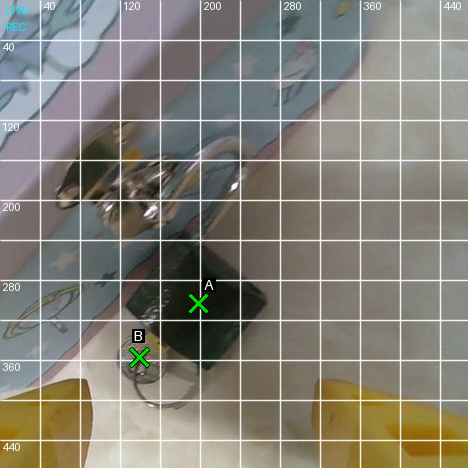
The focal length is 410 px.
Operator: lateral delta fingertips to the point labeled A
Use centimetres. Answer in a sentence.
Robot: To line the gripper up with the point labeled A, it needs to move 0.1 cm to the left.
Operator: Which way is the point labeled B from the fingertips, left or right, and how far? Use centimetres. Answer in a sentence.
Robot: The horizontal offset in the image from the tool tip to the point labeled B is 2.0 cm to the left.
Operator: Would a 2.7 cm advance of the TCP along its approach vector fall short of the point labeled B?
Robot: Yes
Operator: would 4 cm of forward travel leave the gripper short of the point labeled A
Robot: No
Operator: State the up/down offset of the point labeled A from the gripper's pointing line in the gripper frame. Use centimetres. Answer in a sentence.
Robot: For the arm to point straight at the point labeled A, its up/down shift in the gripper's own frame is 1.0 cm up.
